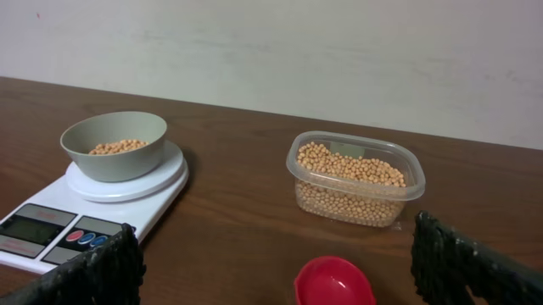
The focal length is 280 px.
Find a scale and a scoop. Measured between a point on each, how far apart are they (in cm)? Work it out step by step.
Scale: at (63, 223), depth ~ 29.2 cm
Scoop: at (331, 283), depth ~ 25.4 cm
Difference in the image plane ~ 28.2 cm
Depth difference = 29.2 - 25.4 = 3.8 cm
Total distance = sqrt(difference in the image plane**2 + depth difference**2) = sqrt(28.2**2 + 3.8**2) = 28.5 cm
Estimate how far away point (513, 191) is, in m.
0.425
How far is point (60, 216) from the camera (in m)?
0.299
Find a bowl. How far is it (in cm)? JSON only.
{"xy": [112, 127], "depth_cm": 38.3}
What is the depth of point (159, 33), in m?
0.598
